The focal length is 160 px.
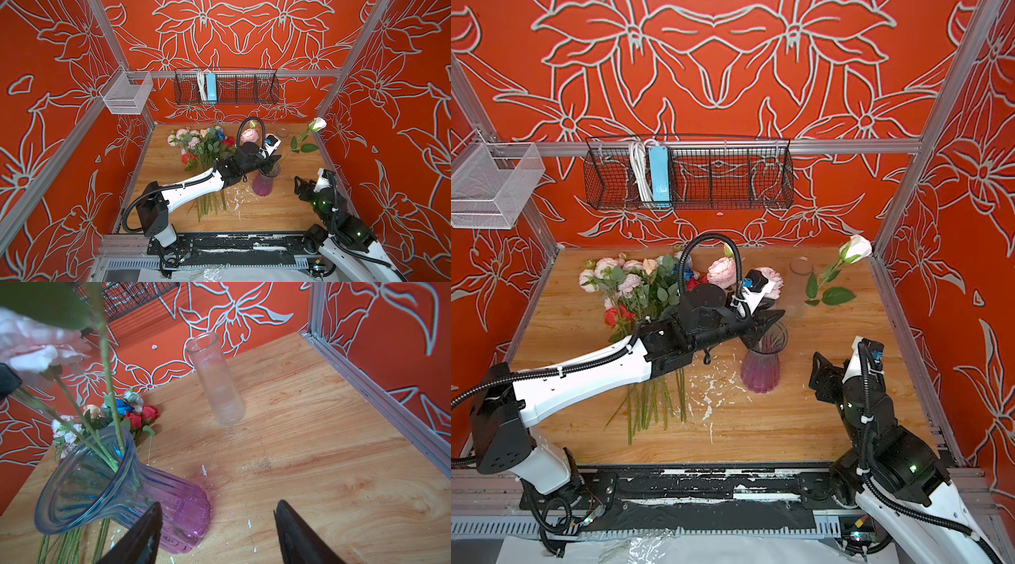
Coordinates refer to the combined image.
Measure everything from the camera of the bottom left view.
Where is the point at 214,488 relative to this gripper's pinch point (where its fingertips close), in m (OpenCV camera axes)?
(-0.012, 0.088, 0.236)

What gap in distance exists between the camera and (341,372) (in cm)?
42.1

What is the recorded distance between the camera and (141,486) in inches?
6.89

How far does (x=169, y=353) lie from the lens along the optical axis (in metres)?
0.621

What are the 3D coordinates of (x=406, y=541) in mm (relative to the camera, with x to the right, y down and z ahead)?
(238, 148, 202)

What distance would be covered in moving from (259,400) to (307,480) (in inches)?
8.68

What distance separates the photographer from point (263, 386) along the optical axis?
462 millimetres

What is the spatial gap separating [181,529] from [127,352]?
2.024ft

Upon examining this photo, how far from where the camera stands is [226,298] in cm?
51.2

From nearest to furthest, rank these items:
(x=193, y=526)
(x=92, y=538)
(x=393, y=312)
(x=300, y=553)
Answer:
1. (x=300, y=553)
2. (x=193, y=526)
3. (x=393, y=312)
4. (x=92, y=538)

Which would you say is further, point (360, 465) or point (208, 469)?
point (208, 469)

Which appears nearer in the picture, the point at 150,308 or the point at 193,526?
the point at 193,526

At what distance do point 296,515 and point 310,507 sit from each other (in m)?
0.228

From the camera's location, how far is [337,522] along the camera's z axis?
234 mm

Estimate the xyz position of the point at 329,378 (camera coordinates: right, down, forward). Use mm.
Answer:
(276, -94, 398)

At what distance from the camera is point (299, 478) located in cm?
28.7

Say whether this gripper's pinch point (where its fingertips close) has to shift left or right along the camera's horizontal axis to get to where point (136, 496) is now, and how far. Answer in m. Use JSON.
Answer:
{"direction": "left", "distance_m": 0.088}

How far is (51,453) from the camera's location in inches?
25.79

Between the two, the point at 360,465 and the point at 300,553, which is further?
the point at 360,465

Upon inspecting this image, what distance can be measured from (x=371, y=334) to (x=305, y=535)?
1.645 feet

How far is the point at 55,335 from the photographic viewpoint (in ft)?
0.447

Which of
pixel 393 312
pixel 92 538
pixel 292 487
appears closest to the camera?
pixel 292 487

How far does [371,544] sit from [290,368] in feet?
1.281

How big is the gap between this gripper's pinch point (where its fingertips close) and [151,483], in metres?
0.129

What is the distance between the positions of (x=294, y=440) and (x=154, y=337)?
563 millimetres

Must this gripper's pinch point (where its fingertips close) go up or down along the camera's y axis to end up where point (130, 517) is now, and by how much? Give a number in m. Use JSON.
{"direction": "down", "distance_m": 0.051}

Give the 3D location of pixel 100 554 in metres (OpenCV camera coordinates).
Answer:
(-0.250, 0.267, 0.329)
